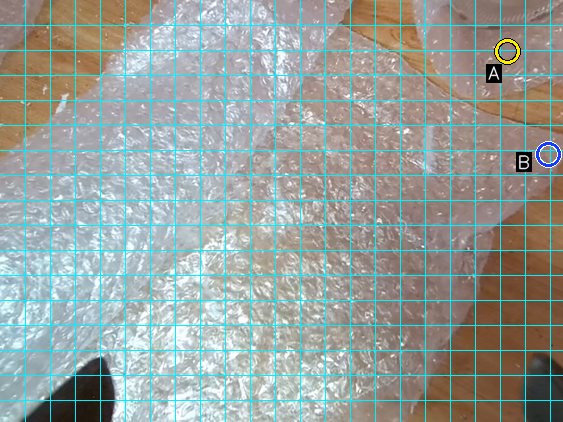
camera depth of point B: 21 cm
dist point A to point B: 6 cm
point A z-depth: 23 cm
